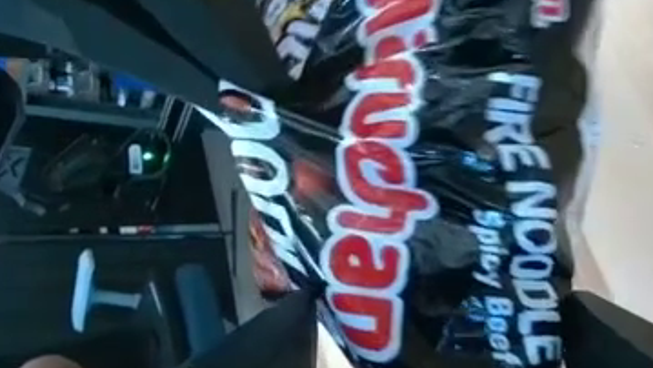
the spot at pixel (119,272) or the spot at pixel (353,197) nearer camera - the spot at pixel (353,197)
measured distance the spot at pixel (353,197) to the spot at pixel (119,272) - 2170 mm
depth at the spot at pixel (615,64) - 201 mm
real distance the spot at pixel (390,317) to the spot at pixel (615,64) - 153 mm
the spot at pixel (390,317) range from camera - 97 mm
